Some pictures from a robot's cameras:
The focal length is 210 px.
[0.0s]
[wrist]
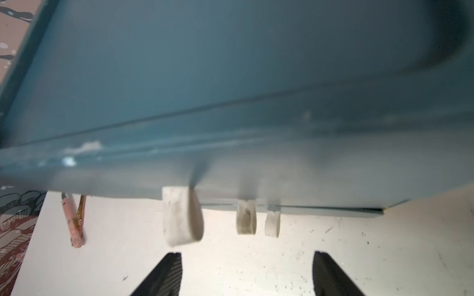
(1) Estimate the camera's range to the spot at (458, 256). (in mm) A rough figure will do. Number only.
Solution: 174
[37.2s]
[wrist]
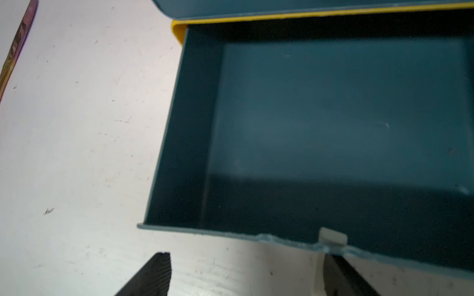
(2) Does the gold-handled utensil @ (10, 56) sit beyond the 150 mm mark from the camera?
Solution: yes
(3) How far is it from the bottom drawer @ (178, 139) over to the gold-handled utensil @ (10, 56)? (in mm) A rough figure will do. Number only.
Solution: 336
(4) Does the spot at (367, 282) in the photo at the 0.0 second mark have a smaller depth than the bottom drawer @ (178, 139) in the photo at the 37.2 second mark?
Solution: no
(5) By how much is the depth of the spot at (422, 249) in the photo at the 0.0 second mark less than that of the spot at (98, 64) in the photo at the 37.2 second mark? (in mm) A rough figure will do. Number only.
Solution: 58
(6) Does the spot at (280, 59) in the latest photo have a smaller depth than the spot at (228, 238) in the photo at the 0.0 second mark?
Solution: yes
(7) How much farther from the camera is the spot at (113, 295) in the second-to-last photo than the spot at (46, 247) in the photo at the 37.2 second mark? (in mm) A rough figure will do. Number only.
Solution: 129
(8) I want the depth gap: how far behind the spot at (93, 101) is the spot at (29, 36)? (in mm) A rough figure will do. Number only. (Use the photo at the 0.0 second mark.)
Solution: 38
